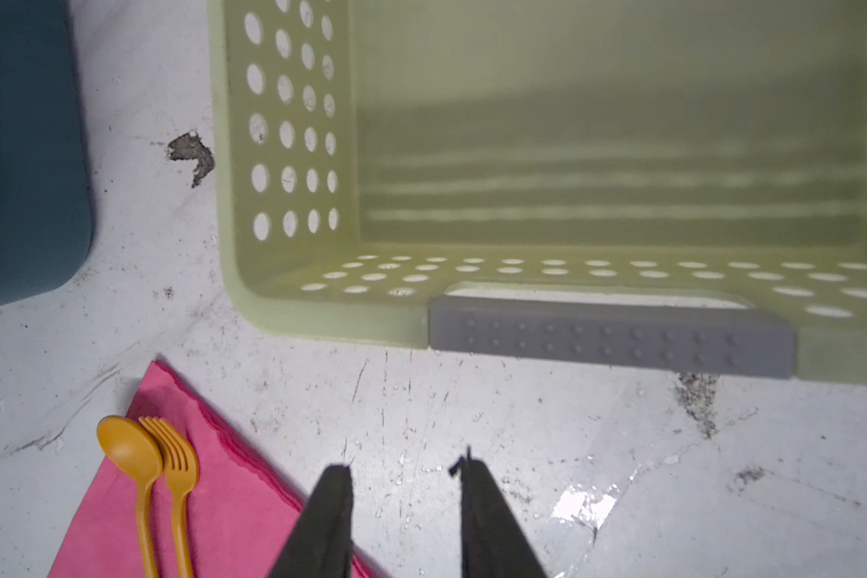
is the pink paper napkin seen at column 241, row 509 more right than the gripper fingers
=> No
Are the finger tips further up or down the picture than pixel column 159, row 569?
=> Up
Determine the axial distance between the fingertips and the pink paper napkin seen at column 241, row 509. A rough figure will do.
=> 9 centimeters
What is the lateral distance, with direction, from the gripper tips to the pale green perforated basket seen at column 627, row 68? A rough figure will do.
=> Right: 9 centimeters
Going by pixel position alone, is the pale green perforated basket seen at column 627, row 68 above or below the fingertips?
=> Above
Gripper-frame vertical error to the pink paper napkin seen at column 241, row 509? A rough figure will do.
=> Down: 15 centimeters
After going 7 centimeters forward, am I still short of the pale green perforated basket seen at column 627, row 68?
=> Yes
